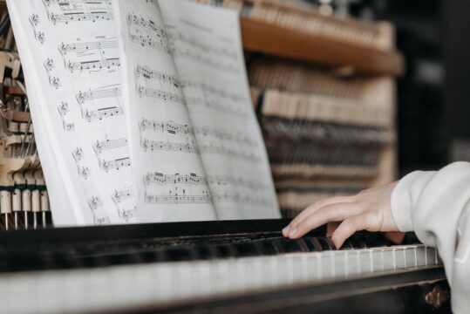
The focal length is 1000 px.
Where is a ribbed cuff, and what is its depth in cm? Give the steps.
Pixel: (406, 198)
Edges: (397, 228), (418, 171)
Apparent size = √((418 − 397)² + (228 − 171)²) = 61 px
Physical size ≈ 7.5 cm
Depth = focal length × physical size / apparent size = 1000 × 7.5 / 61 = 123.0 cm
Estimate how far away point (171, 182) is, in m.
1.28
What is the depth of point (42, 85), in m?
1.26
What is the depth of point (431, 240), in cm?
120.2
